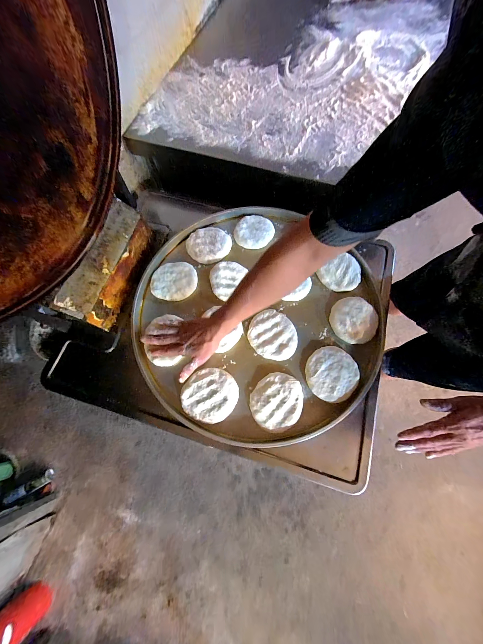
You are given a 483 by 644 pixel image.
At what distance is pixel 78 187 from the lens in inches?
16.70

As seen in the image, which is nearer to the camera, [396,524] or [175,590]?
[175,590]

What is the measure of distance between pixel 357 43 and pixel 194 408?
3.739 feet

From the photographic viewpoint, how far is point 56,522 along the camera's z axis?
1.030 meters

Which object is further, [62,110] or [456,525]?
[456,525]

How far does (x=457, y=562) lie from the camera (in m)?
1.129

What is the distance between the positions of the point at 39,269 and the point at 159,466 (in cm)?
108.4

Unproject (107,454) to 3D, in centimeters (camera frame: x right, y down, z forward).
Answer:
(-64.9, 63.9, 110.9)

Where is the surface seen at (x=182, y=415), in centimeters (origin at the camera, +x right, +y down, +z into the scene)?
(-12.4, 19.4, 47.8)

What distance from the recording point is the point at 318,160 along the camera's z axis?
58.0cm

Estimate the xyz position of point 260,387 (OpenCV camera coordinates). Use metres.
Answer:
(0.041, 0.140, 0.489)

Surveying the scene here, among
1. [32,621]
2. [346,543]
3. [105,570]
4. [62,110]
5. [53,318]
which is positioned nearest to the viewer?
[62,110]

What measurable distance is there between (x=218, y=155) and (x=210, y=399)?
61.3 centimetres

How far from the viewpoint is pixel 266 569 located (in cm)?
98.6

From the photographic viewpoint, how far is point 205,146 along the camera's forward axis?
2.008 feet

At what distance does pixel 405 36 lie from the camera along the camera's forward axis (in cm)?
72.1

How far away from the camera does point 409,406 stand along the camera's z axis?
45.44 inches

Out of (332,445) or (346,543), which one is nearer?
(332,445)

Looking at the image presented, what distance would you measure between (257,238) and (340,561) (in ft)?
4.821

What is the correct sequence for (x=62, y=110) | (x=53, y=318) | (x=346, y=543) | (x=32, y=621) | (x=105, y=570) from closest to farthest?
1. (x=62, y=110)
2. (x=53, y=318)
3. (x=32, y=621)
4. (x=105, y=570)
5. (x=346, y=543)

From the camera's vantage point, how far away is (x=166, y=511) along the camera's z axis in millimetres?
1045

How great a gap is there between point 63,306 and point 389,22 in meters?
1.284

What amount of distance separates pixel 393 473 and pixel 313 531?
568 millimetres
